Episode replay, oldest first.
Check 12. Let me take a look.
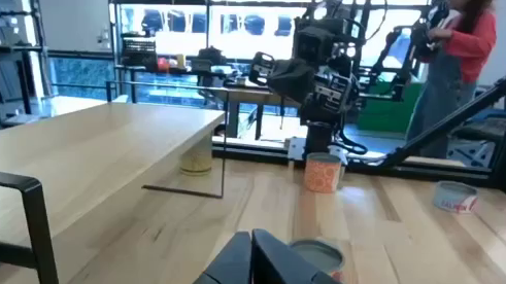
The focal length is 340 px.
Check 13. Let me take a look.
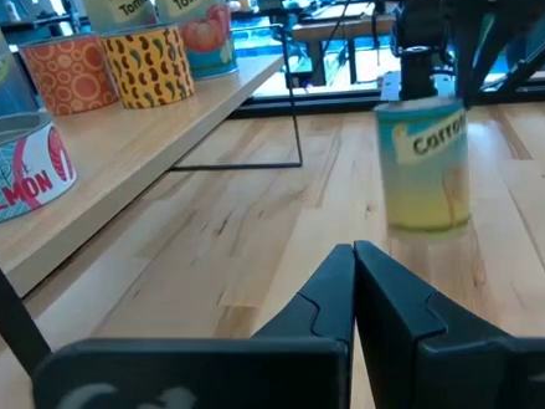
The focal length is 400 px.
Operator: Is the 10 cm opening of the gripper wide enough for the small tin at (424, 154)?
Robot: yep
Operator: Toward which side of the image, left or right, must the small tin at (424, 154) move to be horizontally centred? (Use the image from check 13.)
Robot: left
